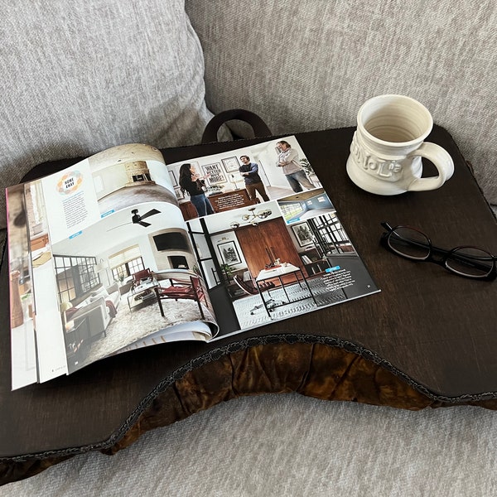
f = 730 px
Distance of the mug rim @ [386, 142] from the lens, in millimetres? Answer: around 794 mm
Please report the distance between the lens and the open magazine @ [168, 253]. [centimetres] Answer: around 76.1 cm
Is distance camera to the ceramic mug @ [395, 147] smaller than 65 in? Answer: yep
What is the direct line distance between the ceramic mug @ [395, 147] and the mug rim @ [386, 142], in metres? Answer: around 0.014 m
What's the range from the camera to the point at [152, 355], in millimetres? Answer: around 745 mm
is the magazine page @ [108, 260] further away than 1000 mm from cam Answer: nope
